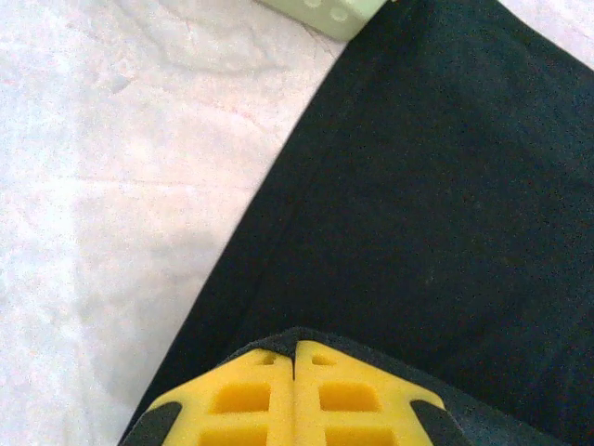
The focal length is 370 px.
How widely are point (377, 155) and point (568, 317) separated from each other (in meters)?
0.163

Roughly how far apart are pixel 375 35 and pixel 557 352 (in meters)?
0.224

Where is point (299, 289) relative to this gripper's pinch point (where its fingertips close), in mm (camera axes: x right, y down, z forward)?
(3, -1, 97)

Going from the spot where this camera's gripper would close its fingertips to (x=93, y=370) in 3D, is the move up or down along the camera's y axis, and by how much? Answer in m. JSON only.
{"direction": "down", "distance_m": 0.031}

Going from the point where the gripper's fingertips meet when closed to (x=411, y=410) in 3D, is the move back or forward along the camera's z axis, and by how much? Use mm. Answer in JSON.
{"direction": "back", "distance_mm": 33}

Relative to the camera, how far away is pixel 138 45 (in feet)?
0.584

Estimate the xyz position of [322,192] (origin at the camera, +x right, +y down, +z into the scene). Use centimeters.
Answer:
(1.7, -1.7, 19.7)

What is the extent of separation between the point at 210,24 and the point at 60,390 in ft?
0.621

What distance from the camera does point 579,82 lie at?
25.1 centimetres

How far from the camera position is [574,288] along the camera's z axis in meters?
0.234

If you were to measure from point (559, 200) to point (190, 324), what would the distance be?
0.243 meters

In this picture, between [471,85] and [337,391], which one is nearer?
[337,391]

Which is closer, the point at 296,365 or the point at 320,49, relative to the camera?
the point at 296,365

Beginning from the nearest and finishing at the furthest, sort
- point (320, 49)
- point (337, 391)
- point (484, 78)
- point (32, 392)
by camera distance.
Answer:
point (337, 391)
point (32, 392)
point (320, 49)
point (484, 78)

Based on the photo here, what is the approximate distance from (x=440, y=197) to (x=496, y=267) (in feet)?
0.184

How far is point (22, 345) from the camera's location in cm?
15.7

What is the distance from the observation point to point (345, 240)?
0.198 metres

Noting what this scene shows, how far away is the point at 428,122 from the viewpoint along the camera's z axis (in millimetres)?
217

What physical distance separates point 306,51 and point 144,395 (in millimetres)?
195

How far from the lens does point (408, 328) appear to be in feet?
0.668

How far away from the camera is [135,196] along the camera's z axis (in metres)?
0.173

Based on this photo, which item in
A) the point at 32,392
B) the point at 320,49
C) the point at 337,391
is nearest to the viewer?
the point at 337,391

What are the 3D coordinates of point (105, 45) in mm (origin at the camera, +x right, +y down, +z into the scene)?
(-90, -86, 174)

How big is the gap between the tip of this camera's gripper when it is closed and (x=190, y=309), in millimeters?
97

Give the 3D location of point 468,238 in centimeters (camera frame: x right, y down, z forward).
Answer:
(10.6, 0.8, 21.8)

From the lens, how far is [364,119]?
20.7 centimetres
